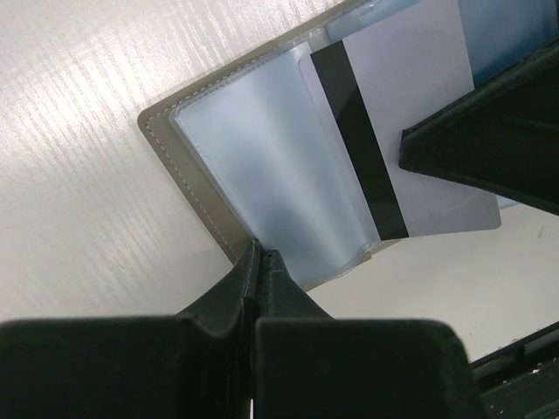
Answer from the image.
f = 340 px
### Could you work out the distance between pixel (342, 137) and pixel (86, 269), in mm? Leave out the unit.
121

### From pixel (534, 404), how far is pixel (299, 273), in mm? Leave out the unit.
205

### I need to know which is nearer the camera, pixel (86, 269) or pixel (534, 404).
pixel (86, 269)

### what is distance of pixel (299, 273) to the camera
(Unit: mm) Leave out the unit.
160

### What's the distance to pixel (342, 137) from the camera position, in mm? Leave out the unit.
137

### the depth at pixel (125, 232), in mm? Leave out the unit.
142

